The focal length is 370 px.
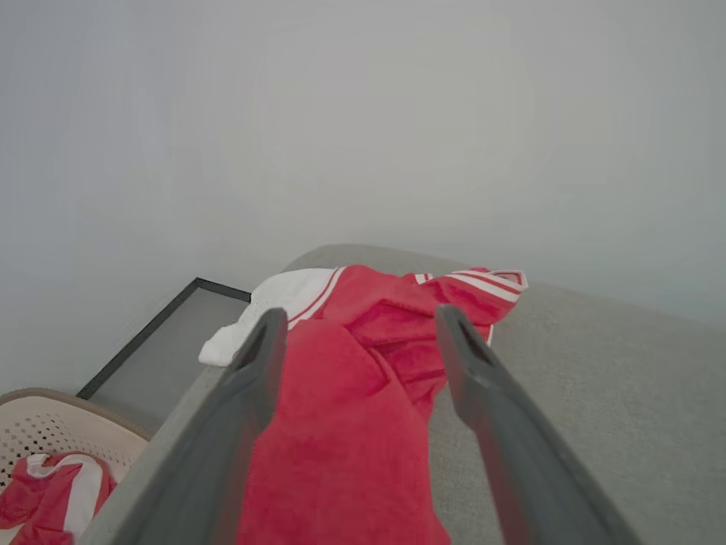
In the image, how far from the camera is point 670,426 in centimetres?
28.4

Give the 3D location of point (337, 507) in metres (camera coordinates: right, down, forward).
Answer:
(-0.013, 0.118, 0.187)

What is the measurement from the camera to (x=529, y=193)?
485 millimetres

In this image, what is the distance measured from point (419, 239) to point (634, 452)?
0.38 m

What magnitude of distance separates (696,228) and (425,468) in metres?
0.47

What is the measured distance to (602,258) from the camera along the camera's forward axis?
1.662 feet

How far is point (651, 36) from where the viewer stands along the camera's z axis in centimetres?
34.5

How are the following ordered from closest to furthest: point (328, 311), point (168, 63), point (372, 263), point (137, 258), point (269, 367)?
point (269, 367)
point (328, 311)
point (372, 263)
point (168, 63)
point (137, 258)

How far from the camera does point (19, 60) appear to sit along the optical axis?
0.42 metres

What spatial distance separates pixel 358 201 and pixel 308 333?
0.36m

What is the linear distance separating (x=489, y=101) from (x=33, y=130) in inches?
22.95

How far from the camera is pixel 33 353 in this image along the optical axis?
577mm

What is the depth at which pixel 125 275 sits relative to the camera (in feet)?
2.28

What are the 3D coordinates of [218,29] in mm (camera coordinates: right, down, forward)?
(-198, -334, 494)

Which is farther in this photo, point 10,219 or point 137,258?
point 137,258

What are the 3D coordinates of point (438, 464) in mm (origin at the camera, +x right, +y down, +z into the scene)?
(51, 130, 253)

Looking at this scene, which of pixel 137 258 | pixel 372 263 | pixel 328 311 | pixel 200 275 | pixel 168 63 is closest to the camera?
pixel 328 311

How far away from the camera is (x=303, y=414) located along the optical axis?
0.22 meters

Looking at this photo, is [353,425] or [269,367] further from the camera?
[353,425]

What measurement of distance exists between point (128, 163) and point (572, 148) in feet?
2.18

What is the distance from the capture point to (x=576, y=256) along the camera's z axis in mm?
517

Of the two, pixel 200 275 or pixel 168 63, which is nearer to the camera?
pixel 168 63

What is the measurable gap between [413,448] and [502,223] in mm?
396
